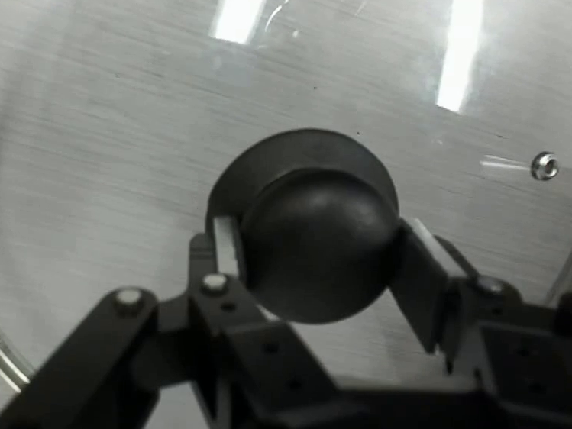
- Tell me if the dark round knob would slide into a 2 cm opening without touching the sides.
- no
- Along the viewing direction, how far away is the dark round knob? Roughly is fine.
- 15 cm
